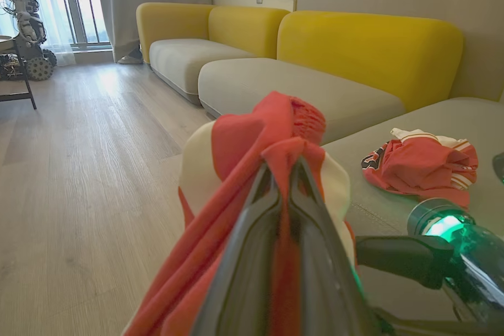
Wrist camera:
How wide does the hand have to open to take the cloth located at column 422, row 166?
A: 0.056 m
B: 0.243 m
C: 0.116 m
C

